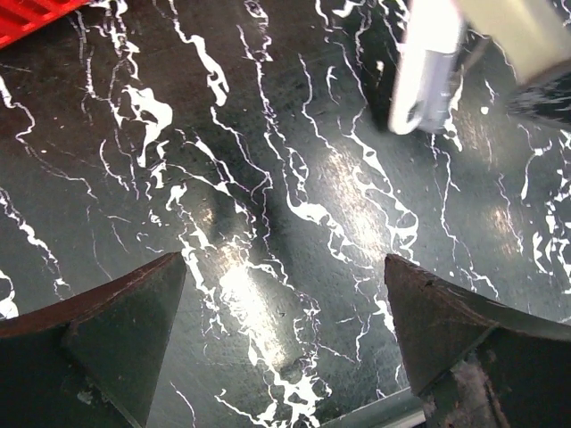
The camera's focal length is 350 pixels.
From the jaws, how far left or right is the red basket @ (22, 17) (millimetres)?

left: 165

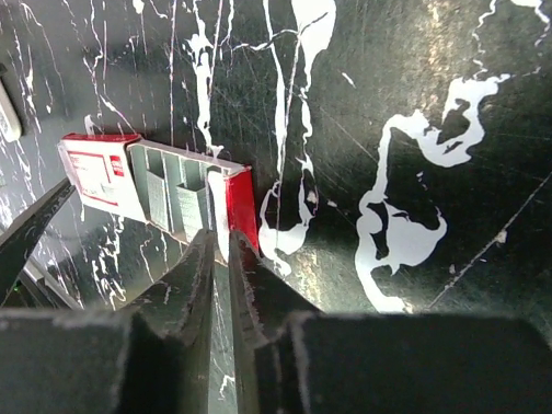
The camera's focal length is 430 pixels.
From the jaws, how far left or right is the box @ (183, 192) (millimetres)?

left: 15

